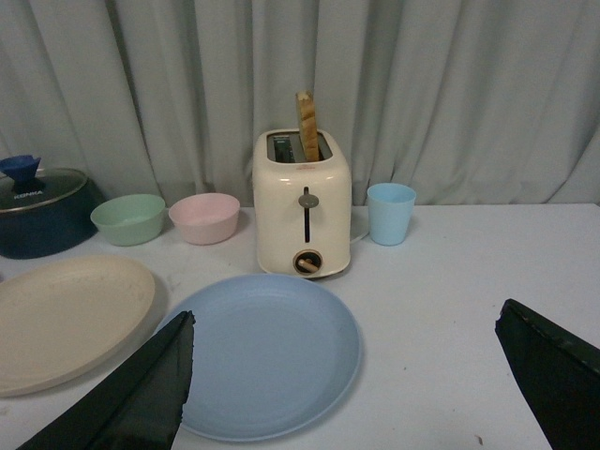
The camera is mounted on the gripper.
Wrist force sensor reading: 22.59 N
Question: Where along the depth axis is the cream toaster at (302, 216), counting from the camera?
Answer: roughly 47.3 cm

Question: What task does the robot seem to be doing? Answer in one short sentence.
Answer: It seems to be taking bread out of a toaster, perhaps to put it on a plate.

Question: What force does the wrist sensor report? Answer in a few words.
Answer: 22.59 N

Question: What distance separates the blue plate at (267, 352) from the camera?
Answer: roughly 42.0 cm

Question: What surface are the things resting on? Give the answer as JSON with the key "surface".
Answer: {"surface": "white tabletop"}

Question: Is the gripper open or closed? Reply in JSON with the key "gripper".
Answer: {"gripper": "open"}

Question: Tell me the distance between the camera and point (269, 261).
Answer: roughly 51.5 cm

